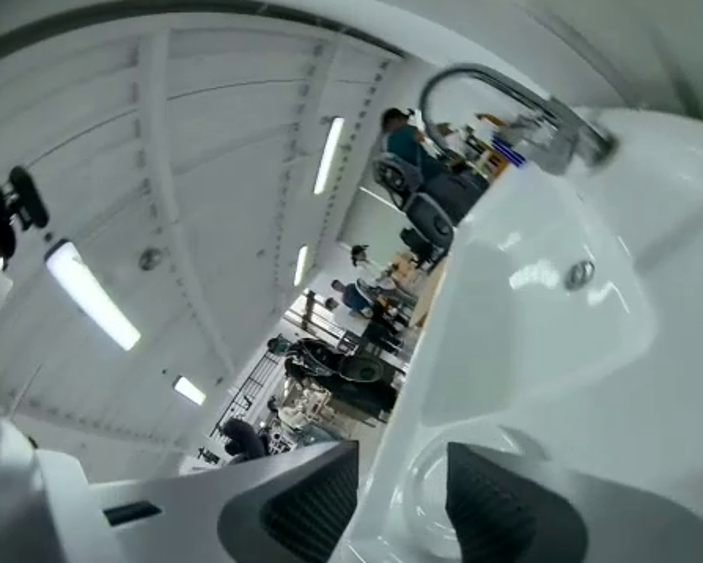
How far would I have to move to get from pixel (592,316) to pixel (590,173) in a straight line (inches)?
8.9
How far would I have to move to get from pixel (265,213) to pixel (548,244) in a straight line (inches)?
156.7
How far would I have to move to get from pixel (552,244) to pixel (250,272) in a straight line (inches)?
178.3
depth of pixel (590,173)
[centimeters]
23.8
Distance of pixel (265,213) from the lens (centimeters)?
384.2
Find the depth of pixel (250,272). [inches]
171.1
